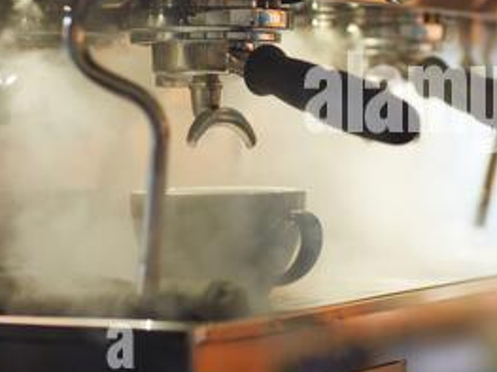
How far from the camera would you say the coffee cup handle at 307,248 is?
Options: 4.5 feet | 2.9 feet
4.5 feet
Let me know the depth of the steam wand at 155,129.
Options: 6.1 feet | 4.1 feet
4.1 feet
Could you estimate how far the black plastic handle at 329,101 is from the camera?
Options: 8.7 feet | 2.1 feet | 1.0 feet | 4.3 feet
4.3 feet
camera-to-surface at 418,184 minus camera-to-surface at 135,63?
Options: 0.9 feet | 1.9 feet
0.9 feet
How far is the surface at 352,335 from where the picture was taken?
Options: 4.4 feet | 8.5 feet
4.4 feet
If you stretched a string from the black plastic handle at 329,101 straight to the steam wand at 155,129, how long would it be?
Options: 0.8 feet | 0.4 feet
0.4 feet
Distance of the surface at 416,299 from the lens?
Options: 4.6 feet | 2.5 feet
4.6 feet
